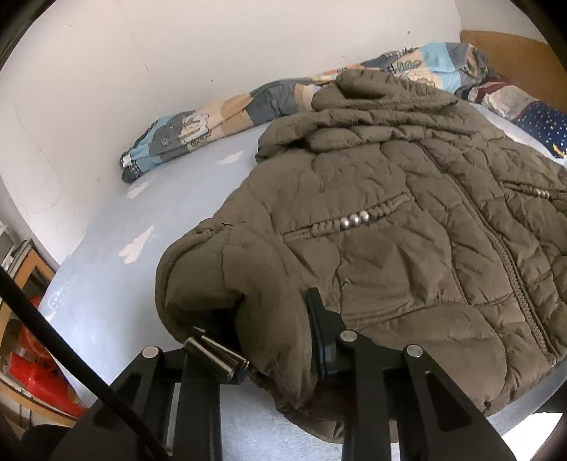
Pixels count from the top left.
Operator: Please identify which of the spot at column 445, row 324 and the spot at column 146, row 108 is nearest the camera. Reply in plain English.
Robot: Going with the spot at column 445, row 324.
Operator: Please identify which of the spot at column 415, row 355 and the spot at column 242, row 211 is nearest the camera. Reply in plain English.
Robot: Going with the spot at column 415, row 355.
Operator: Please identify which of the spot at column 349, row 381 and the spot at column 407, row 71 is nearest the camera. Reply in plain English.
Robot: Going with the spot at column 349, row 381.
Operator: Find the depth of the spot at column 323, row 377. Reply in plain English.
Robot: Somewhere near 6.2 cm.
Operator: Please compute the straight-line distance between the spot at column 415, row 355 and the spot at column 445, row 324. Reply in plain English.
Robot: I'd say 6.8 cm.
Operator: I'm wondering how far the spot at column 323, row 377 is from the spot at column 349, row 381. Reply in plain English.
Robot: That's roughly 1.1 cm.
